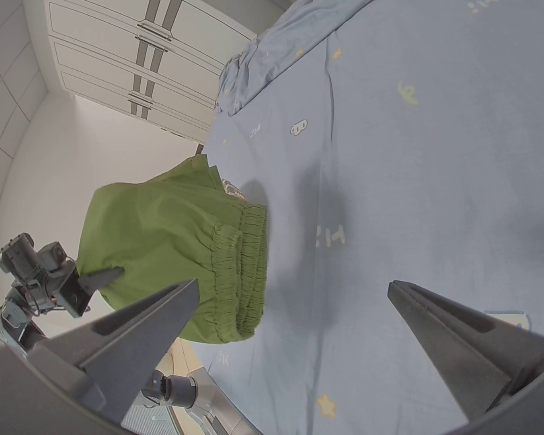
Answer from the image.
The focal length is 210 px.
Operator: What is the distance between the camera and the spot at 401,123?
A) 12.8 cm
B) 7.2 cm
C) 22.6 cm
Robot: C
Operator: Determine whether the spot at 180,95 is positioned farther from the camera than the spot at 161,207.
A) Yes
B) No
Robot: A
Operator: How far off is the spot at 363,78 from whoever took this picture?
A) 16.9 cm
B) 28.8 cm
Robot: B
Operator: Tell me: the spot at 254,45 or the spot at 357,19, which is nearer the camera?
A) the spot at 254,45
B) the spot at 357,19
Robot: B
Operator: Camera-to-spot at 366,49 range?
A) 29.0 cm
B) 14.5 cm
Robot: A
Operator: Say how far the spot at 363,78 is from the spot at 401,123.
A) 13.3 cm
B) 24.8 cm
C) 46.2 cm
D) 86.2 cm
Robot: A
